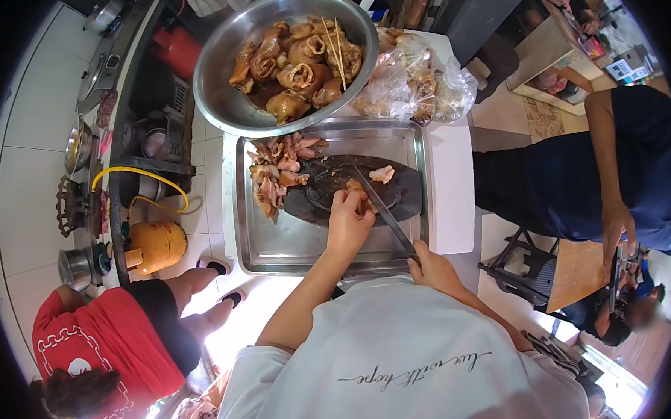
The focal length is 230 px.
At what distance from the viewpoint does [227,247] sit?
511 millimetres

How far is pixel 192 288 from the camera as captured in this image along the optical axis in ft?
2.909

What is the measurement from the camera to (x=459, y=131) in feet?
1.540

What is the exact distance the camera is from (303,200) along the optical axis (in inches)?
19.10

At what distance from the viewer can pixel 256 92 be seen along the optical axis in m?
0.497

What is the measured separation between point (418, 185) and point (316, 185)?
8.55 inches

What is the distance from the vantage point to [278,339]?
1.040ft

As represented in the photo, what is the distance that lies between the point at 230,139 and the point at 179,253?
3.734ft

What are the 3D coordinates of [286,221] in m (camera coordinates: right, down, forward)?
(-0.110, 0.026, 0.505)

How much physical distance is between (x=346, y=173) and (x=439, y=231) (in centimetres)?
24.7

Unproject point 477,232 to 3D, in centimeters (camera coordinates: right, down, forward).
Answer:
(90.3, 14.5, 126.2)

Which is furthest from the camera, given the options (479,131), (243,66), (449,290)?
(479,131)

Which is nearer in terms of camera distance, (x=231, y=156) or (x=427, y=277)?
(x=427, y=277)

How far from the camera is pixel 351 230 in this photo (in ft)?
1.275

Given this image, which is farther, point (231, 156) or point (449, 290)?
point (231, 156)

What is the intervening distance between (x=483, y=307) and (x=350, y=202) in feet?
0.996

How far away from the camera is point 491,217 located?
1.228 metres

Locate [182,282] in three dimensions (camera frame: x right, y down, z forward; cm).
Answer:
(-70.0, 32.7, 83.9)

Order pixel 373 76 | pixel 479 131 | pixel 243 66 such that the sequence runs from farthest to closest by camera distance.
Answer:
pixel 479 131
pixel 243 66
pixel 373 76

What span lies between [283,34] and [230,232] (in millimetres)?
490

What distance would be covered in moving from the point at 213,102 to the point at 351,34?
36.6cm

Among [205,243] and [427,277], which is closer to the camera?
[427,277]

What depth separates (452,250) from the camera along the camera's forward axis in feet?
1.574
